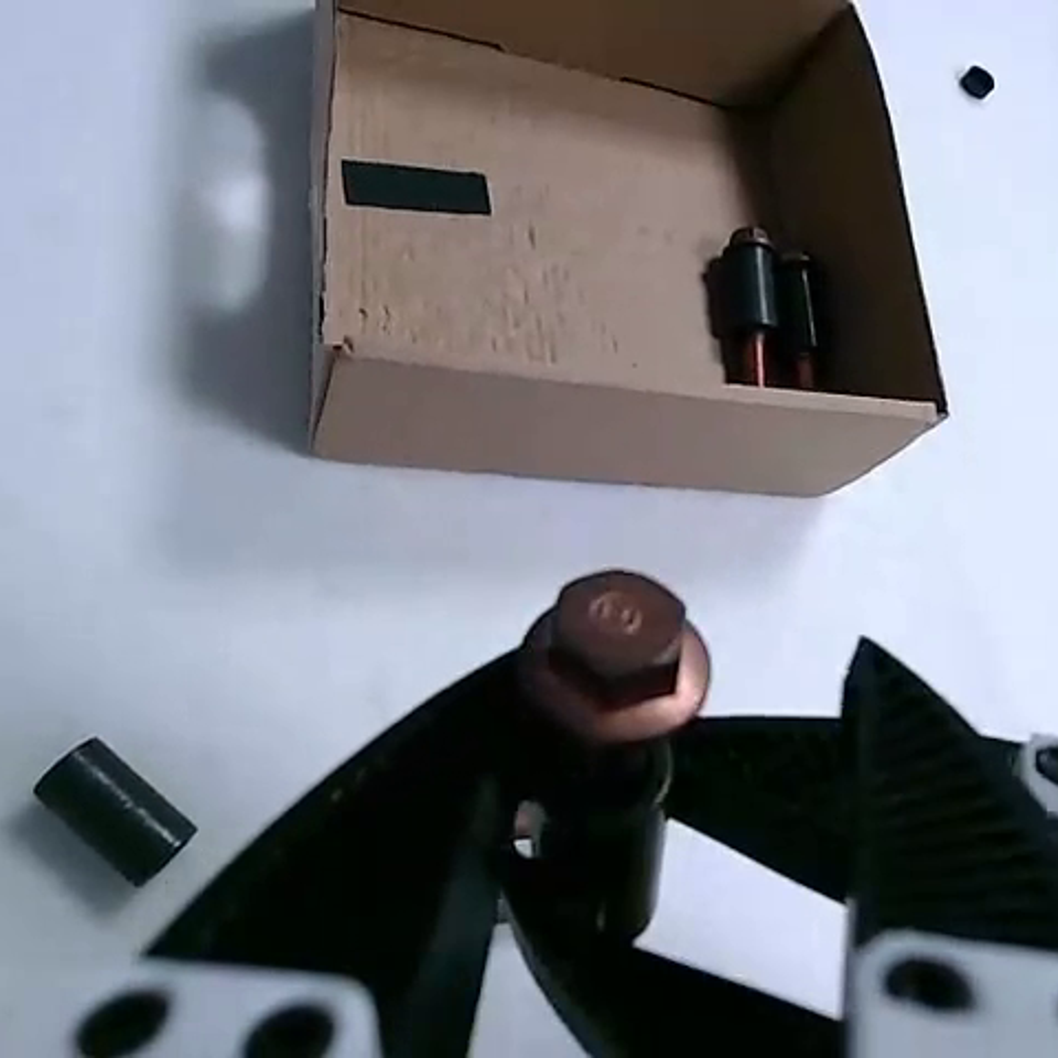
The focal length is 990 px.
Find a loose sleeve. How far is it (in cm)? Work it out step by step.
Location: (113, 810)
Edge pixels: (57, 758), (169, 861)
Size in pixels = sqrt((169 - 57)^2 + (861 - 758)^2) = 152 px
Real size ≈ 3.5 cm
Depth = focal length * real size / size in pixels = 990 * 3.5 / 152 = 22.8 cm
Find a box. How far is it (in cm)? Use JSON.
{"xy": [560, 245], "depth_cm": 36.6}
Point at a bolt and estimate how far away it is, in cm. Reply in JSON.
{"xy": [618, 640], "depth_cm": 11.0}
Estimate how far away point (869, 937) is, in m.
0.083
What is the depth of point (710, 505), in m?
0.345
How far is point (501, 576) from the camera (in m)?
0.306
